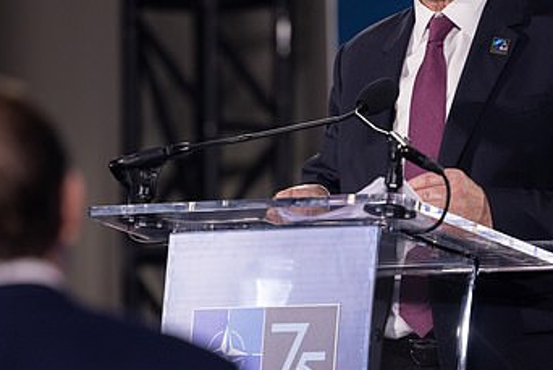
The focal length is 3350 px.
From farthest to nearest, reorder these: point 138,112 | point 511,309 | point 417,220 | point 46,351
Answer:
1. point 138,112
2. point 511,309
3. point 417,220
4. point 46,351

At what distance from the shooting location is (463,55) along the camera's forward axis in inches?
214

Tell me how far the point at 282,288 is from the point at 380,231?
0.62 ft

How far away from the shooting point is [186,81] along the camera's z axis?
1269 centimetres

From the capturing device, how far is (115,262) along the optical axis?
43.9ft

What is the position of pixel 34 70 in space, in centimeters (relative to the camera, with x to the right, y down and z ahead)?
(-96, -46, 1331)

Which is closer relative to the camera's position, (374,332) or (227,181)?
(374,332)

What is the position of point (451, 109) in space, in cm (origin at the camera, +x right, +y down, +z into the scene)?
(28, -12, 529)

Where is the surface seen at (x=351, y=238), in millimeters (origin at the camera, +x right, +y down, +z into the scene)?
(98, 69, 4362)

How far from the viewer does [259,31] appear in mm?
13120

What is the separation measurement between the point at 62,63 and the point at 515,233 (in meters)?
8.53

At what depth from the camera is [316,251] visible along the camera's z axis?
442cm

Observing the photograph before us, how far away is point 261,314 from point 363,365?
24cm

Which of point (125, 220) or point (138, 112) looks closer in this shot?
point (125, 220)

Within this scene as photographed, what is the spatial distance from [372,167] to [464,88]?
21cm

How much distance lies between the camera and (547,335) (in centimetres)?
506

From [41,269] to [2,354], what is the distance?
3.4 inches

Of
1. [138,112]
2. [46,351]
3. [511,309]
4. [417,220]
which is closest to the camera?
[46,351]

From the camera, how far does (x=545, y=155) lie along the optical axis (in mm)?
5256

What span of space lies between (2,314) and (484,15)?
275cm

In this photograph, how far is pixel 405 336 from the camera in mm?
4595

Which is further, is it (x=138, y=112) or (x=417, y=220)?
(x=138, y=112)

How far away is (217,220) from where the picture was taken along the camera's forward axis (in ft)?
15.4
